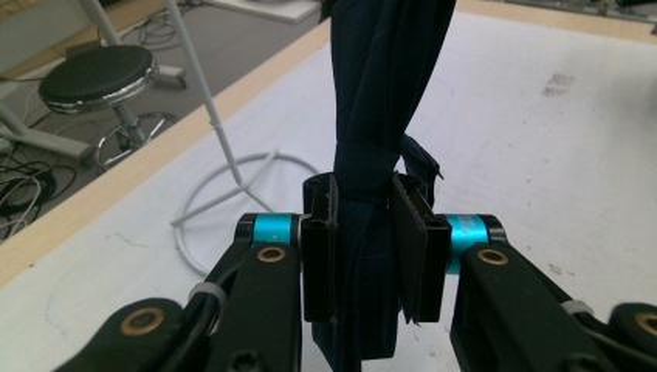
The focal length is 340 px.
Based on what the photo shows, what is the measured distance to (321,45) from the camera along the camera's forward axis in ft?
1.651

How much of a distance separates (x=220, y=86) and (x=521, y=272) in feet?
5.731

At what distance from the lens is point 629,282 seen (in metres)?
0.224

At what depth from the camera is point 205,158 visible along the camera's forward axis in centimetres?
34.2

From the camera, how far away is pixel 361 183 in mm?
93

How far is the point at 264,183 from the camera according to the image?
0.313 metres

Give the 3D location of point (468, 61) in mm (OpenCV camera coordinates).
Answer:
(176, -157, 422)

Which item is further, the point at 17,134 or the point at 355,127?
the point at 17,134

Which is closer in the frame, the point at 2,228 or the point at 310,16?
the point at 2,228

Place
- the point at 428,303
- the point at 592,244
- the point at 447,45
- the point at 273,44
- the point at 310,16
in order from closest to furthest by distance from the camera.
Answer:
the point at 428,303
the point at 592,244
the point at 447,45
the point at 273,44
the point at 310,16

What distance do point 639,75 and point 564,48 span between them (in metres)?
0.085

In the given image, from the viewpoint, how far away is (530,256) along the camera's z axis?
24.2 centimetres

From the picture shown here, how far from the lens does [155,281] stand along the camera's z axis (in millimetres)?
255

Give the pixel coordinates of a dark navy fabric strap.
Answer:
(366,171)

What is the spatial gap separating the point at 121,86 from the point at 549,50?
971 millimetres

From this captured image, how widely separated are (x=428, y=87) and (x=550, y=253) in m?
0.225

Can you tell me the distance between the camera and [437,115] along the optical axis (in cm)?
35.6

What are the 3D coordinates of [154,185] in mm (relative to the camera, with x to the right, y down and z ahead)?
(-168, -1, 322)
